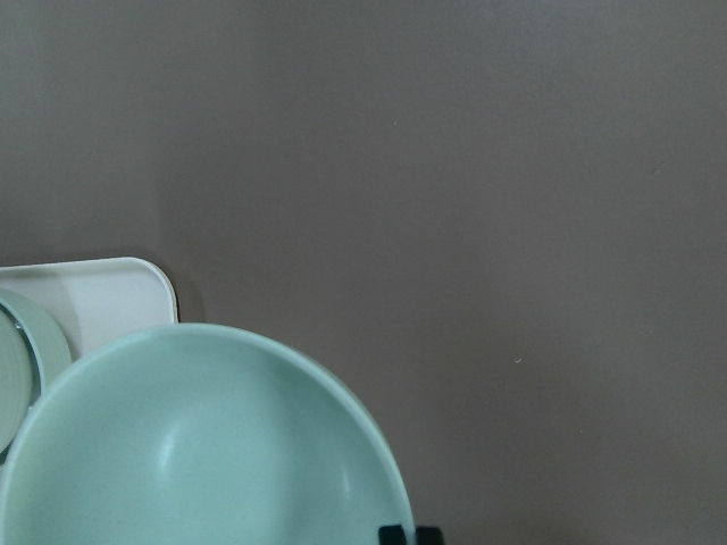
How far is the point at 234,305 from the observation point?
37.5 centimetres

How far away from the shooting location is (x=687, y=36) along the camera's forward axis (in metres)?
0.302

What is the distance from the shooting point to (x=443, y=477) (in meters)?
0.348

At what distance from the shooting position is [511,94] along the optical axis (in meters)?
0.325

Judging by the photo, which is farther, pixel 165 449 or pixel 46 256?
pixel 46 256

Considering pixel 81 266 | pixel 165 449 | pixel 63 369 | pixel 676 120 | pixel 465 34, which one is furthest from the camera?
pixel 81 266

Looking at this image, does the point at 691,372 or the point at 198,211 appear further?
the point at 198,211

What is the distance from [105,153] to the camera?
0.392 m

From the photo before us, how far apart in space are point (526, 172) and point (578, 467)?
188 millimetres

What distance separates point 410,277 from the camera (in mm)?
346

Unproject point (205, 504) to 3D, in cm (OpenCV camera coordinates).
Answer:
(-6.6, 9.6, 21.6)

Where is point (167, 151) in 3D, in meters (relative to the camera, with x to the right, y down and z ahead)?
(-0.143, -0.087, 0.381)

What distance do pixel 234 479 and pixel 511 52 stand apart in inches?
11.21

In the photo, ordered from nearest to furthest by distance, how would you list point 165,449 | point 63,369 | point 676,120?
point 165,449
point 676,120
point 63,369

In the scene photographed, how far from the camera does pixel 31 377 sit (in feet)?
1.130

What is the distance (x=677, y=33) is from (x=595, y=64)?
47 millimetres

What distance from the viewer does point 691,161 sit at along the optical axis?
1.000ft

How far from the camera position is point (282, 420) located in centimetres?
22.3

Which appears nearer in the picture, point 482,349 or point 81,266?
point 482,349

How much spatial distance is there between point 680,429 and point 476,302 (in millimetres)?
142

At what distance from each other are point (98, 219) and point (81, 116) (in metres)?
0.079

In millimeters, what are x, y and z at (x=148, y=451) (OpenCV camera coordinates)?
(-90, 75, 217)

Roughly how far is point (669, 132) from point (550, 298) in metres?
0.118
